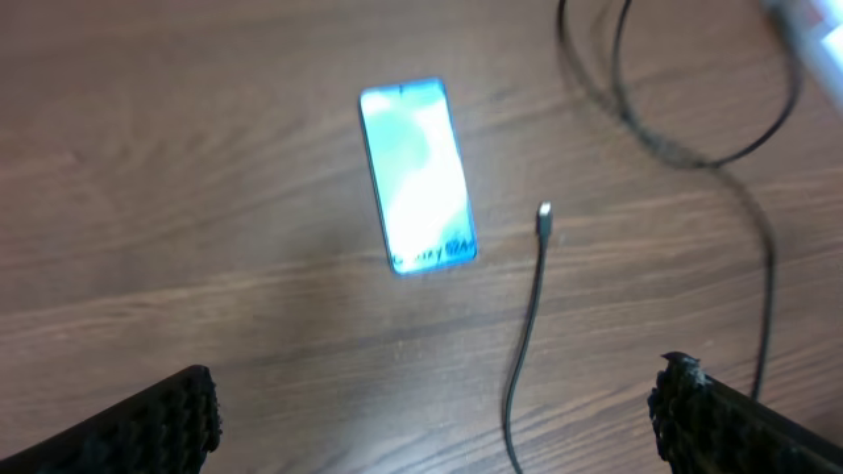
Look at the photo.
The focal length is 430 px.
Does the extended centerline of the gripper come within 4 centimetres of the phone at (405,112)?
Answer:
Yes.
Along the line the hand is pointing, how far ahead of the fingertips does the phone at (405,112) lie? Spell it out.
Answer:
Thirty centimetres.
